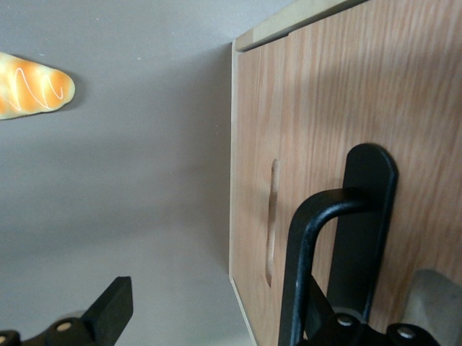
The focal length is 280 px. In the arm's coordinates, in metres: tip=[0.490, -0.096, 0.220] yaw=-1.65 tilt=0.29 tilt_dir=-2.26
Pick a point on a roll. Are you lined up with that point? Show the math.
Roll: at (32, 86)
Going straight down, the gripper lands at: (182, 165)
Error right in the picture: about -0.140 m
Error up in the picture: about 0.099 m
Picture right, in the arm's axes = (cos(yaw), sin(yaw)) = (cos(-1.65), sin(-1.65)) = (-0.079, -0.997)
Picture up, in the arm's axes = (-sin(yaw), cos(yaw)) = (0.997, -0.079)
Move = error right * picture right + error up * picture up = -0.140 * (-0.079, -0.997) + 0.099 * (0.997, -0.079) = (0.110, 0.132) m
New position = tip + move = (0.490, -0.096) + (0.110, 0.132) = (0.600, 0.036) m
Distance to move = sqrt(0.110^2 + 0.132^2) = 0.172 m
Lined up (within 0.02 m)? 0.172 >= 0.02, so no
